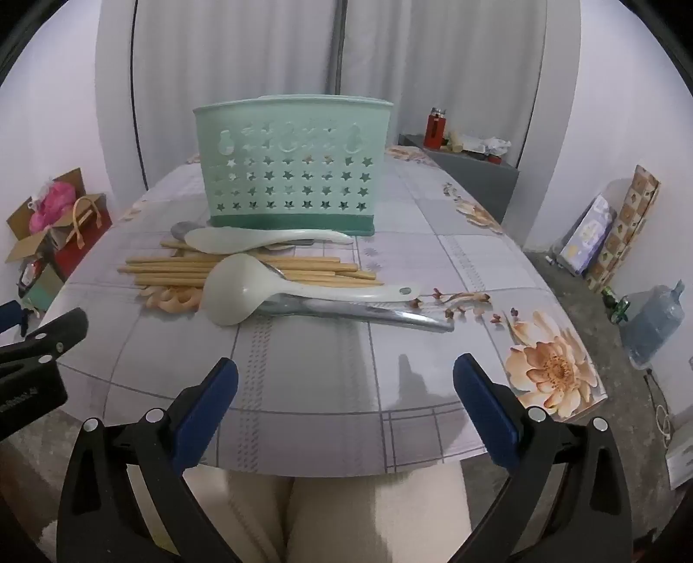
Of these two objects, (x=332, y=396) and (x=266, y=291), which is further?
(x=266, y=291)

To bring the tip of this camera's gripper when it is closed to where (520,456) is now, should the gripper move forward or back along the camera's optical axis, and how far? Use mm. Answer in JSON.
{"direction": "back", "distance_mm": 79}

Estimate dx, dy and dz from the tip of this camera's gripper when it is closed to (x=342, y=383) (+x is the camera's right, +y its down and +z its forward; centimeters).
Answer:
(-0.2, 2.5, 3.2)

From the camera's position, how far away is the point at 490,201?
114.7 centimetres

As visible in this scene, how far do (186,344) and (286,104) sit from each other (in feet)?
0.692

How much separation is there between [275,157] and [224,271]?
0.118m

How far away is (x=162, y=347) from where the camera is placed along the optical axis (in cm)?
16.2

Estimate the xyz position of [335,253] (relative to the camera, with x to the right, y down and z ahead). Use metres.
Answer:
(-0.008, -0.031, 0.261)

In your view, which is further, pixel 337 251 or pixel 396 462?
pixel 337 251

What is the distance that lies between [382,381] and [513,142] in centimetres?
163.4

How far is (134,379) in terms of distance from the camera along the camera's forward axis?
0.137 meters

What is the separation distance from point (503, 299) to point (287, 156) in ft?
0.801

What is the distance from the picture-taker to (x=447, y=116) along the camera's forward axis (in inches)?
44.73

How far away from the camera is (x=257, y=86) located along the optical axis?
0.868 meters

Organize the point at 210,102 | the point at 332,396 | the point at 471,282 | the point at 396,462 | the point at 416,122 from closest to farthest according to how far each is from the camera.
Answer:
the point at 396,462 → the point at 332,396 → the point at 471,282 → the point at 210,102 → the point at 416,122

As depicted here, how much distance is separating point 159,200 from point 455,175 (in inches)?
43.89

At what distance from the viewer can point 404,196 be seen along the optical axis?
37.8 cm

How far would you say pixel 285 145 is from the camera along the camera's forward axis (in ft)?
0.705

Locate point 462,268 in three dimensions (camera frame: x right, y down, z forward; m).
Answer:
(0.122, -0.018, 0.256)

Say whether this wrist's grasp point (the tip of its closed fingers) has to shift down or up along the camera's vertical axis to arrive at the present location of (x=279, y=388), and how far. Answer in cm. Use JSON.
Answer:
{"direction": "down", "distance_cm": 2.7}

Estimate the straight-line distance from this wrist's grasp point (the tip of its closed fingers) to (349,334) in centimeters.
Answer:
6.2

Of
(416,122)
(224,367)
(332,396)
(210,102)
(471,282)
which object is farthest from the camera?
(416,122)

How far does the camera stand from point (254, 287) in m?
0.182

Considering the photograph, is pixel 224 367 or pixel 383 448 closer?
pixel 224 367

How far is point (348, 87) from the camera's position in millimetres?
861

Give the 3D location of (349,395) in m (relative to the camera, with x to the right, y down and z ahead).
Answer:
(0.004, 0.068, 0.155)

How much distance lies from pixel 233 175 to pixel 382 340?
20.7 centimetres
